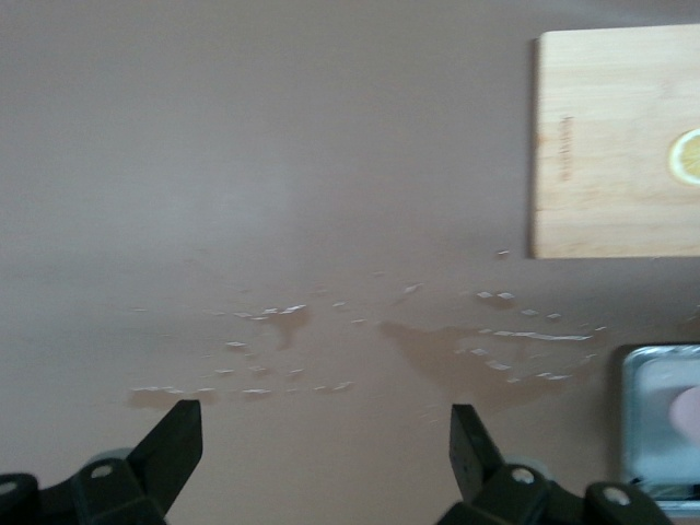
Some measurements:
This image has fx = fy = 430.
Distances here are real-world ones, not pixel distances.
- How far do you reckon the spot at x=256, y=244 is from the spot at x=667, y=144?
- 18.4 in
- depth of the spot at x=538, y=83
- 18.0 in
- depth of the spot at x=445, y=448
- 20.5 in
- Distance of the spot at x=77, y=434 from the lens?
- 21.6 in
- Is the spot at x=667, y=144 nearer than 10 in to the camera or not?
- no
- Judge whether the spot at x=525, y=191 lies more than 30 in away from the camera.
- no
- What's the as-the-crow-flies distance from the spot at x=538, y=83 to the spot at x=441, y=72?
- 4.2 in
